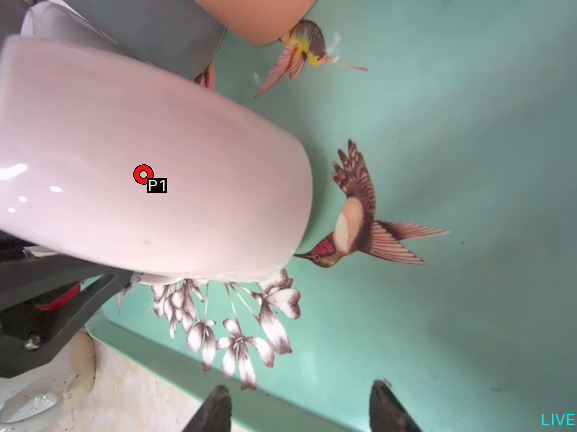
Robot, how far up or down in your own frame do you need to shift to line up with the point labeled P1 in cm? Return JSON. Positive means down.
{"down_cm": -6.6}
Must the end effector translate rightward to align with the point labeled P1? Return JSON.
{"value": false}
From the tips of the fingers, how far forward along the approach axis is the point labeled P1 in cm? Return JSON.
{"value_cm": 2.6}
